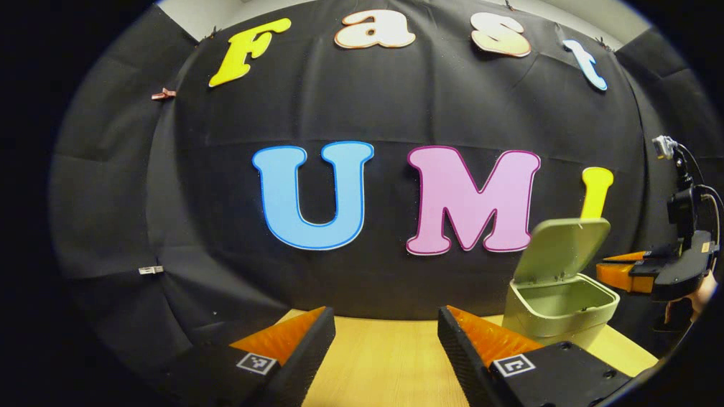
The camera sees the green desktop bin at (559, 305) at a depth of 13.6 inches.
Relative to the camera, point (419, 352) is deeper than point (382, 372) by 2.9 inches.
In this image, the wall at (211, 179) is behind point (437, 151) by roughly 3.9 inches.
